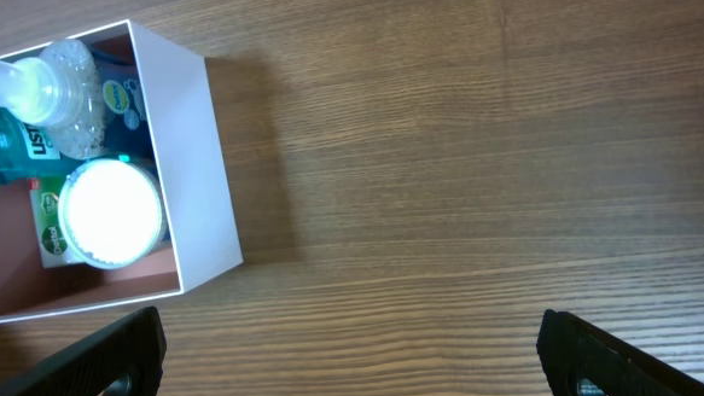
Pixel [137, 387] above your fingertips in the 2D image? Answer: no
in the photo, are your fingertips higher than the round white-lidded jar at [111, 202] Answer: no
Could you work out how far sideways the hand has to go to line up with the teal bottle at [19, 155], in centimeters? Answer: left by 23.1cm
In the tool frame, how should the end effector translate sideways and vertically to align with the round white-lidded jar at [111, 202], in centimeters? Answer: left by 18.3cm and down by 5.9cm
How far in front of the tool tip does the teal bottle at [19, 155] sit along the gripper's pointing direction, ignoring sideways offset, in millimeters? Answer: roughly 173mm
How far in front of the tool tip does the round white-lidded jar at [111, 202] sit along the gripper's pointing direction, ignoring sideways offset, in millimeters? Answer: roughly 179mm
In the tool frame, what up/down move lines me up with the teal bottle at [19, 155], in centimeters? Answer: down by 2.0cm
